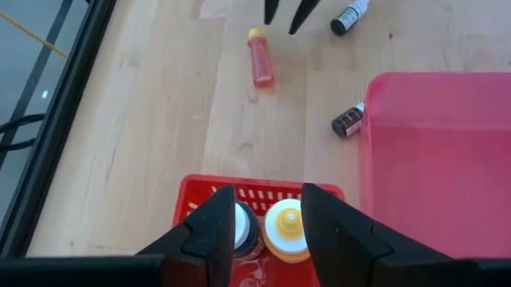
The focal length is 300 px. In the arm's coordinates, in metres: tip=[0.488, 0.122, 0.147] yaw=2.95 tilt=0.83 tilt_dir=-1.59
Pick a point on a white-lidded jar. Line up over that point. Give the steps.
White-lidded jar: at (243, 228)
Where the gripper would land: (275, 218)
Error right in the picture ≈ -0.018 m
Error up in the picture ≈ -0.003 m
Picture right, in the arm's axes = (cos(yaw), sin(yaw)) = (cos(2.95), sin(2.95)) = (-0.982, 0.190)
Picture up, in the arm's axes = (-sin(yaw), cos(yaw)) = (-0.190, -0.982)
Move = error right · picture right + error up · picture up = -0.018 · (-0.982, 0.190) + (-0.003) · (-0.190, -0.982) = (0.018, 0.000) m
Target = tip + move = (0.488, 0.122) + (0.018, 0.000) = (0.506, 0.122) m
Length of the move = √(0.018² + 0.000²) = 0.018 m
Lined up before moving (within 0.02 m)? 0.018 < 0.02, so yes
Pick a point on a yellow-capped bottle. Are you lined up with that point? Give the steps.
Yellow-capped bottle: at (286, 230)
Where the gripper would land: (275, 218)
Error right in the picture ≈ 0.004 m
Error up in the picture ≈ -0.006 m
Picture right, in the arm's axes = (cos(yaw), sin(yaw)) = (cos(2.95), sin(2.95)) = (-0.982, 0.190)
Picture up, in the arm's axes = (-sin(yaw), cos(yaw)) = (-0.190, -0.982)
Move = error right · picture right + error up · picture up = 0.004 · (-0.982, 0.190) + (-0.006) · (-0.190, -0.982) = (-0.003, 0.007) m
Target = tip + move = (0.488, 0.122) + (-0.003, 0.007) = (0.485, 0.129) m
Length of the move = √((-0.003)² + 0.007²) = 0.008 m
Lined up (within 0.02 m)? 0.008 < 0.02, so yes
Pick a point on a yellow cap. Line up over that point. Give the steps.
Yellow cap: at (257, 33)
Where the gripper would land: (275, 218)
Error right in the picture ≈ -0.013 m
Error up in the picture ≈ 0.210 m
Picture right, in the arm's axes = (cos(yaw), sin(yaw)) = (cos(2.95), sin(2.95)) = (-0.982, 0.190)
Picture up, in the arm's axes = (-sin(yaw), cos(yaw)) = (-0.190, -0.982)
Move = error right · picture right + error up · picture up = -0.013 · (-0.982, 0.190) + 0.210 · (-0.190, -0.982) = (-0.027, -0.209) m
Target = tip + move = (0.488, 0.122) + (-0.027, -0.209) = (0.461, -0.087) m
Length of the move = √((-0.027)² + (-0.209)²) = 0.211 m
Lined up before moving (within 0.02 m)? 0.211 ≥ 0.02, so no
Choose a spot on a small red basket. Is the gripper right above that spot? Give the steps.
Small red basket: at (260, 192)
Where the gripper would land: (275, 218)
Error right in the picture ≈ -0.013 m
Error up in the picture ≈ 0.029 m
Picture right, in the arm's axes = (cos(yaw), sin(yaw)) = (cos(2.95), sin(2.95)) = (-0.982, 0.190)
Picture up, in the arm's axes = (-sin(yaw), cos(yaw)) = (-0.190, -0.982)
Move = error right · picture right + error up · picture up = -0.013 · (-0.982, 0.190) + 0.029 · (-0.190, -0.982) = (0.007, -0.031) m
Target = tip + move = (0.488, 0.122) + (0.007, -0.031) = (0.495, 0.091) m
Length of the move = √(0.007² + (-0.031)²) = 0.032 m
Lined up (within 0.02 m)? 0.032 ≥ 0.02, so no
